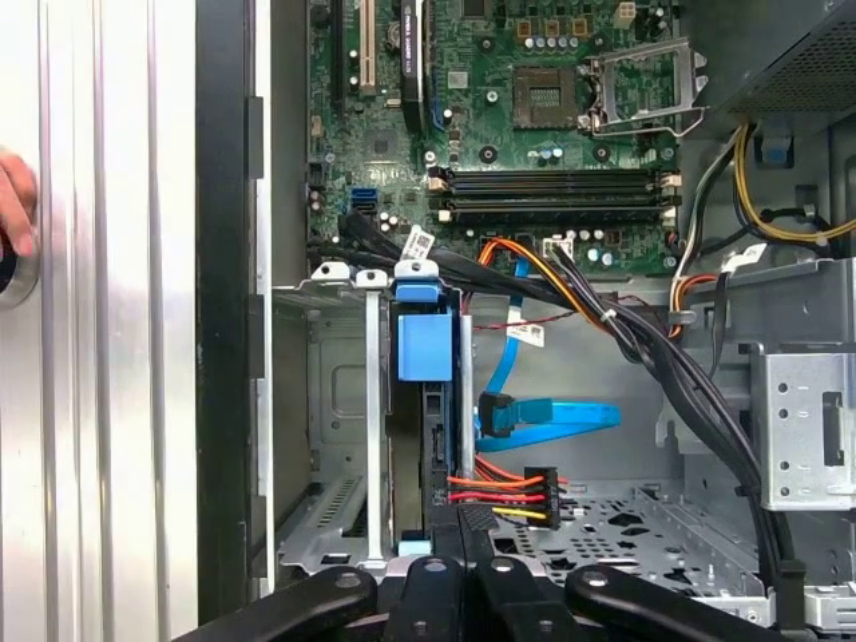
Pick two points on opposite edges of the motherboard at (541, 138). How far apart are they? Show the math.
True size ≈ 24.2 cm
Edge pixels: (309, 138), (674, 138)
Size in the image = 674 − 309 = 365 px
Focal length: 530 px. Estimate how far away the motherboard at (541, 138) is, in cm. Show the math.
Distance = focal length × true size ÷ size in the image = 530 × 24.2 ÷ 365 = 35.1 cm
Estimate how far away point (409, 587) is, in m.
0.108
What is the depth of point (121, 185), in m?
0.378
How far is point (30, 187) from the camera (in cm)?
37.2
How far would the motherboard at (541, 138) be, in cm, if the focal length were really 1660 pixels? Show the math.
Distance = focal length × true size ÷ size in the image = 1660 × 24.2 ÷ 365 = 110.1 cm
